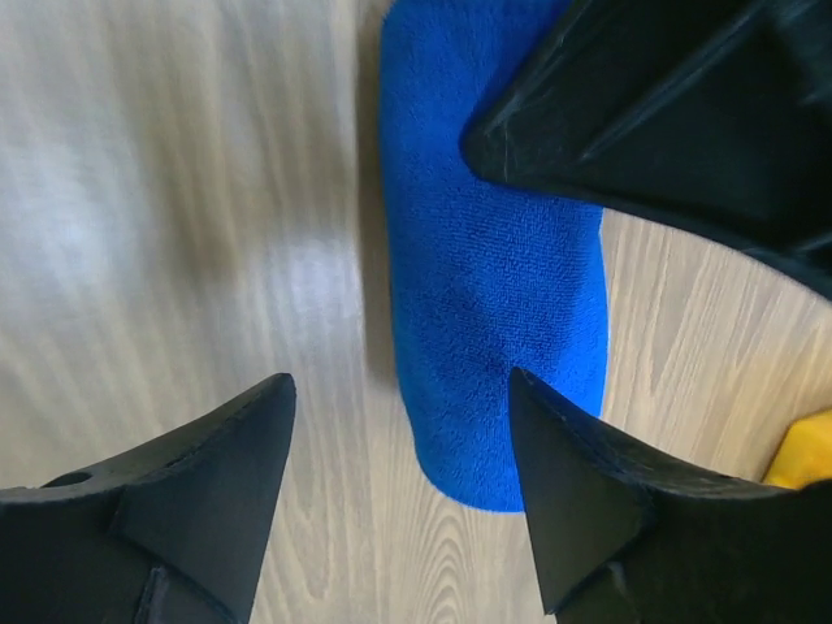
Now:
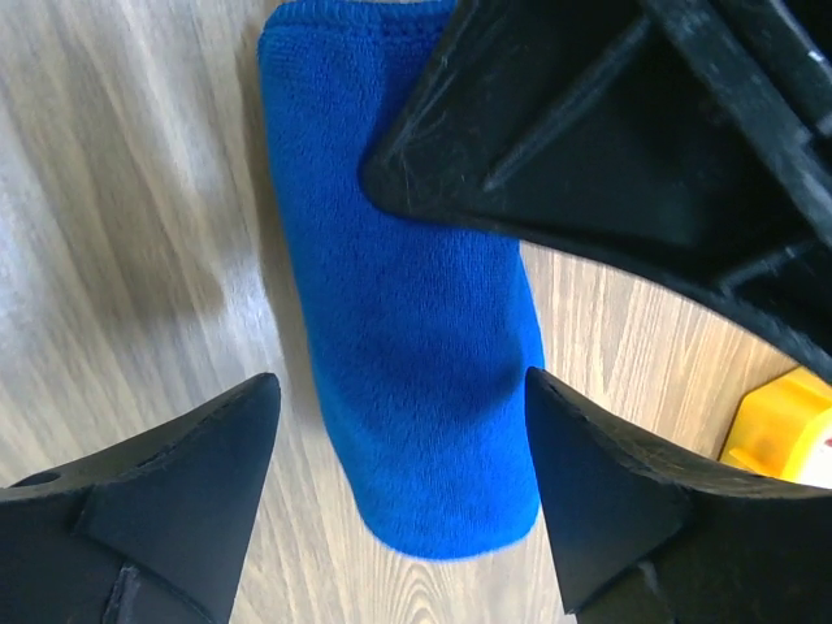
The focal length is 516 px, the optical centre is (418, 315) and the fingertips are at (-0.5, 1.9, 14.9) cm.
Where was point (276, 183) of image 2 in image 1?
[384, 145]
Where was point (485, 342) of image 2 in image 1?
[560, 305]
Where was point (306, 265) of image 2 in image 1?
[402, 221]
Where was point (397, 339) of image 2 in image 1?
[480, 294]
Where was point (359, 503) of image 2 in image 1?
[419, 452]
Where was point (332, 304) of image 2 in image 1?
[423, 259]
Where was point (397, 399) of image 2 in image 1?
[472, 352]
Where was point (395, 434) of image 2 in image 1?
[467, 385]
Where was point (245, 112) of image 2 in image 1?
[359, 80]
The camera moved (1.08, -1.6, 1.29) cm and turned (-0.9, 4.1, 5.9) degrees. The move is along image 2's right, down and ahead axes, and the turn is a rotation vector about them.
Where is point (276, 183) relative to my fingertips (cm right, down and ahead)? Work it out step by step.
Match in image 1: (384, 145)
Lens distortion: small
With the camera's turn undone = (384, 145) rotated by (0.9, -4.1, -5.9) degrees = (328, 141)
Shift in x = 328 - 276 = 52 px
Pixels from centre = 328 - 418 = -90 px
Depth = (focal length × move right - pixels from centre × move ahead) / shift = (516 × 1.08 - (-90) × 1.29) / 52 = (557.28 - (-116.1)) / 52 = 673.38 / 52 = 12.9 cm
Right of the camera = (x - centre x) × depth / focal length = (276 - 418) × 12.9 / 516 = -3.5 cm
Down from the camera = (y - centre y) × depth / focal length = (183 - 315) × 12.9 / 516 = -3.3 cm
From the fingertips = (right, down, depth) - fingertips = (-3.5, -3.3, 12.9) - (-0.5, 1.9, 14.9) = (-3.0, -5.2, -2.0) cm
Between the fingers? no
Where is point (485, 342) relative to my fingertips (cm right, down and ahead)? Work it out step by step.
Match in image 1: (560, 305)
Lens distortion: small
With the camera's turn undone = (560, 305) rotated by (0.9, -4.1, -5.9) degrees = (519, 285)
Shift in y = 285 - 342 = -57 px
Pixels from centre = 285 - 315 = -30 px
Depth = (focal length × move down - pixels from centre × move ahead) / shift = (516 × (-1.6) - (-30) × 1.29) / (-57) = (-825.6 - (-38.7)) / (-57) = -786.9 / (-57) = 13.8 cm
Right of the camera = (x - centre x) × depth / focal length = (485 - 418) × 13.8 / 516 = 1.8 cm
Down from the camera = (y - centre y) × depth / focal length = (342 - 315) × 13.8 / 516 = 0.7 cm
From the fingertips = (right, down, depth) - fingertips = (1.8, 0.7, 13.8) - (-0.5, 1.9, 14.9) = (2.3, -1.2, -1.1) cm
Between the fingers? maybe
